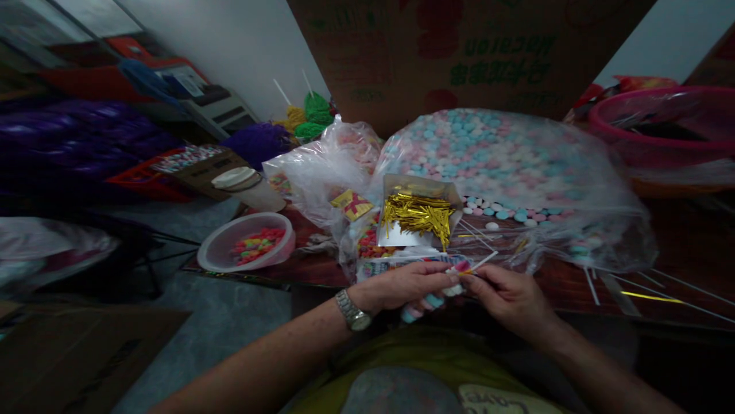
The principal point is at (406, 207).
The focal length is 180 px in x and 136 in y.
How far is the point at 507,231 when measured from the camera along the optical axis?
0.402m

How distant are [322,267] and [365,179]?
0.277 meters

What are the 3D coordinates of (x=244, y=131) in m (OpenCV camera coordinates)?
(-1.519, -0.945, 1.729)

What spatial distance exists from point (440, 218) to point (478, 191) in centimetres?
14.6

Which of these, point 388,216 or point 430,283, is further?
point 388,216

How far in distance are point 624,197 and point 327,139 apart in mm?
661

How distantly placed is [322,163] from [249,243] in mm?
292

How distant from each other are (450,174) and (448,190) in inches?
3.74

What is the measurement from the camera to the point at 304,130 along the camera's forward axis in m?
1.610

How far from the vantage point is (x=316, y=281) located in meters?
0.357

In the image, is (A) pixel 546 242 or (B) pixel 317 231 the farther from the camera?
(B) pixel 317 231

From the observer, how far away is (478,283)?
21.5cm

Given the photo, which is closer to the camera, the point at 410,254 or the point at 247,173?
the point at 410,254

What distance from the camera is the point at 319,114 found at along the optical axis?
163.3 cm

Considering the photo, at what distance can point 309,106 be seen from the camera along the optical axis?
163.0cm

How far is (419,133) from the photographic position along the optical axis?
47.7 cm

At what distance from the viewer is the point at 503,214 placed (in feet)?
1.424

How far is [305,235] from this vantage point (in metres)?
0.439

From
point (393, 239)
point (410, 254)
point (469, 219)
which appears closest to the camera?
point (410, 254)

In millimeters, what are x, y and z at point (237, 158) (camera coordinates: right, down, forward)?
(-1328, -514, 1452)

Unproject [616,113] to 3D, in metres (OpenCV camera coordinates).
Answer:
(0.524, -0.310, 0.459)

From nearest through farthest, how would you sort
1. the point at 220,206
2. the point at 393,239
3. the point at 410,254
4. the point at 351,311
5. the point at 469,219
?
the point at 351,311
the point at 410,254
the point at 393,239
the point at 469,219
the point at 220,206

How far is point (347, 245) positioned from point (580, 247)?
0.451 meters
